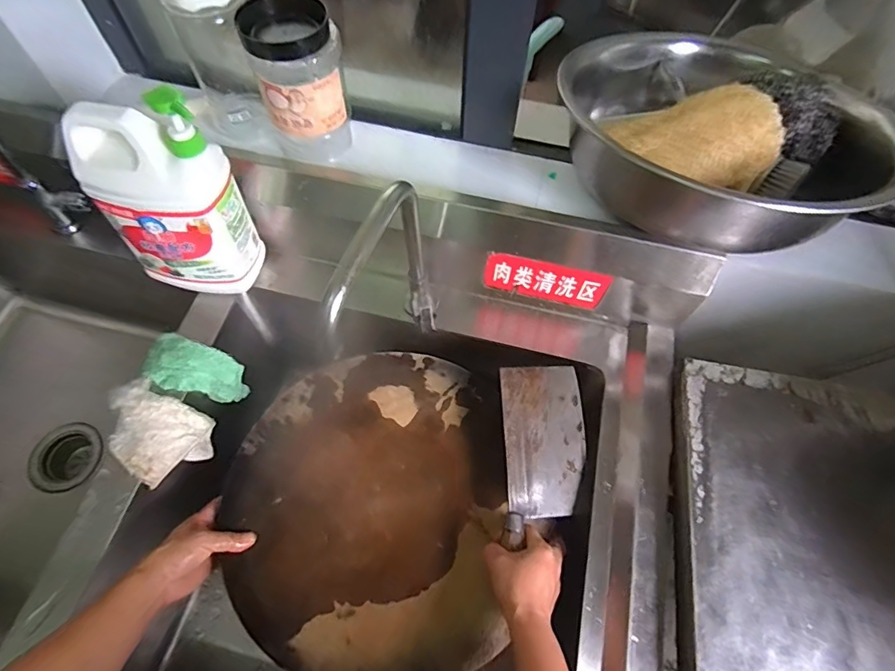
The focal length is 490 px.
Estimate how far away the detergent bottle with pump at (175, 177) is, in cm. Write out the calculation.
Opposite edges: (103, 103), (242, 293)
Physical size ~ 26.4 cm
Size in pixels = sqrt((242 - 103)**2 + (293 - 103)**2) = 235 px
Depth = focal length * physical size / size in pixels = 490 * 26.4 / 235 = 55.0 cm
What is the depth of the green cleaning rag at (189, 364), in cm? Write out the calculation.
Opposite edges: (147, 354), (249, 392)
Physical size ~ 14.1 cm
Size in pixels = sqrt((249 - 147)**2 + (392 - 354)**2) = 109 px
Depth = focal length * physical size / size in pixels = 490 * 14.1 / 109 = 63.4 cm
